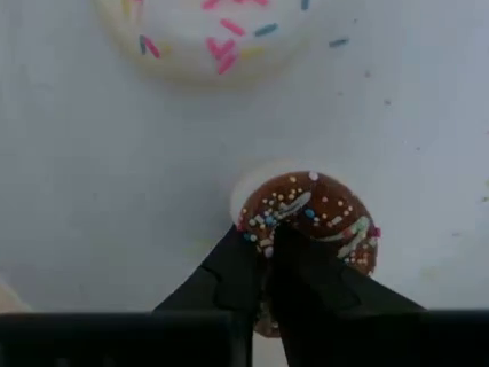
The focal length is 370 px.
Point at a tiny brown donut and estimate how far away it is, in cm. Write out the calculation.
Location: (304, 200)
Opposite edges: (242, 206), (377, 229)
Size in pixels = sqrt((377 - 242)^2 + (229 - 206)^2) = 137 px
Physical size ≈ 3.6 cm
Distance from the camera = focal length * physical size / size in pixels = 370 * 3.6 / 137 = 9.7 cm
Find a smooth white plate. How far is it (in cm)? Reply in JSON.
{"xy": [85, 161], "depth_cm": 8.9}
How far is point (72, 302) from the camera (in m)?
0.093
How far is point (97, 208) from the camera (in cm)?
9.3
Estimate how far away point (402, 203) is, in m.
0.109
